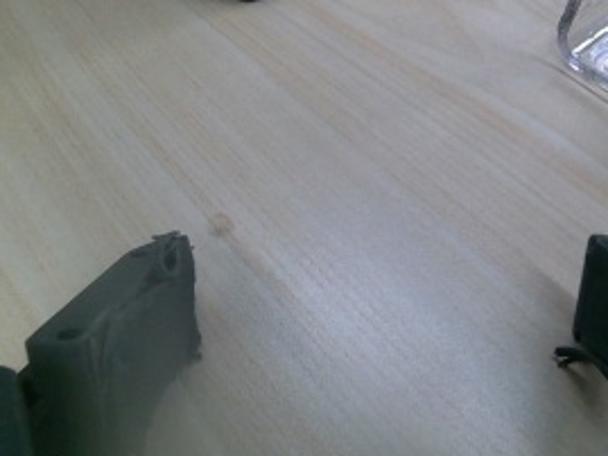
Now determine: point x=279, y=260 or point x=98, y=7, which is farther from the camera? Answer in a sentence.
Of point x=279, y=260 and point x=98, y=7, the more remote from the camera is point x=98, y=7.

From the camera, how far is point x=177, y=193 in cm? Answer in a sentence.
Point x=177, y=193 appears at a camera distance of 12.4 cm.

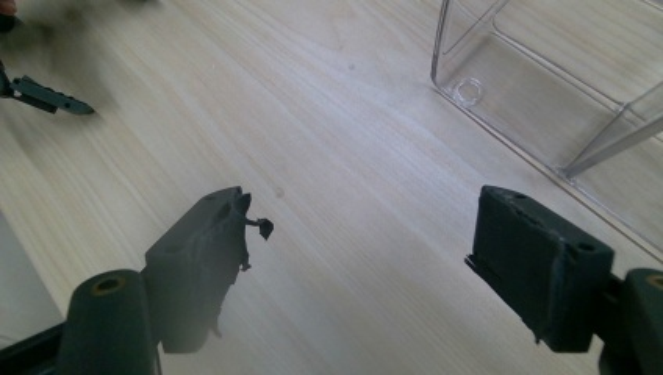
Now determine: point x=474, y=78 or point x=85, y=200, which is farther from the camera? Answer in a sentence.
Of point x=474, y=78 and point x=85, y=200, the more remote from the camera is point x=85, y=200.

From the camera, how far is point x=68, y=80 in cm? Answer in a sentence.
Point x=68, y=80 appears at a camera distance of 25.1 cm.

